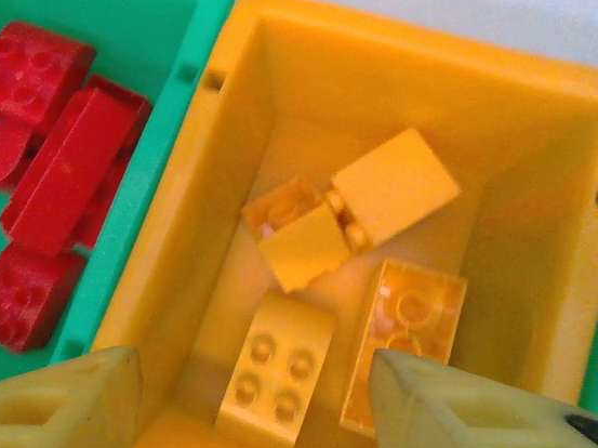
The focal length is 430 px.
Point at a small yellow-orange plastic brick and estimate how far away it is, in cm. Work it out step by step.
Pixel: (299, 233)
Endpoints: (273, 191), (320, 273)
Size in the image = sqrt((320 - 273)^2 + (273 - 191)^2) = 95 px
True size ≈ 4.0 cm
Distance = focal length * true size / size in the image = 430 * 4.0 / 95 = 18.1 cm
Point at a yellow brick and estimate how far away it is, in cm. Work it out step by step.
Pixel: (277, 370)
Endpoints: (250, 444), (302, 302)
Size in the image = sqrt((302 - 250)^2 + (444 - 302)^2) = 151 px
True size ≈ 5.8 cm
Distance = focal length * true size / size in the image = 430 * 5.8 / 151 = 16.5 cm
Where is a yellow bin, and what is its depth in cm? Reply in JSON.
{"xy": [310, 83], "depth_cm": 15.9}
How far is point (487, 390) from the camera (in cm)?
7.2
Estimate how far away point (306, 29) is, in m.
0.129
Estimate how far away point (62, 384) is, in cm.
7.3
